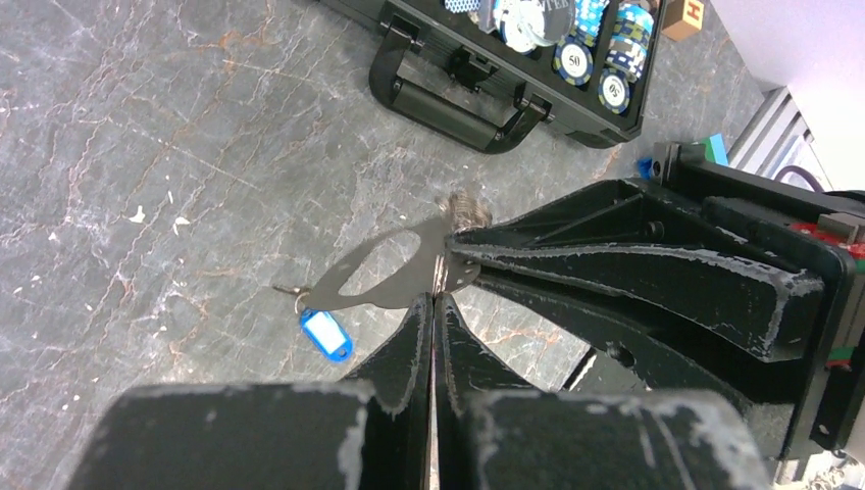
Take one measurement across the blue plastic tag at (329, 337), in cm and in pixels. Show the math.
Actual span ≈ 4.9 cm
Edges: (305, 309), (346, 357)
Apparent span = √((346 - 305)² + (357 - 309)²) = 63 px
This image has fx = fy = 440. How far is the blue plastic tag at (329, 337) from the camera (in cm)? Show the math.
Depth = focal length · actual span / apparent span = 440 · 4.9 / 63 = 34.2 cm
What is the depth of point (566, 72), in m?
0.357
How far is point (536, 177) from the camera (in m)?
0.413
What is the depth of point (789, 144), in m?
0.573
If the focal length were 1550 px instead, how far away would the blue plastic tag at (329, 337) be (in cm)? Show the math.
Depth = focal length · actual span / apparent span = 1550 · 4.9 / 63 = 120.6 cm
